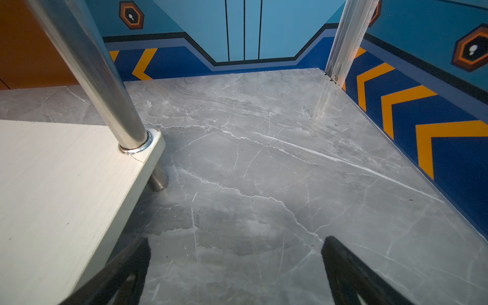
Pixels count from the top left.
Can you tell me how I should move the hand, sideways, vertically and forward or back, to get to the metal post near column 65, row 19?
9.5 cm left, then 10.4 cm up, then 5.4 cm forward
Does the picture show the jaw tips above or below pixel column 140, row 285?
above
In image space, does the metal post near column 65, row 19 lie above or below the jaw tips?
above
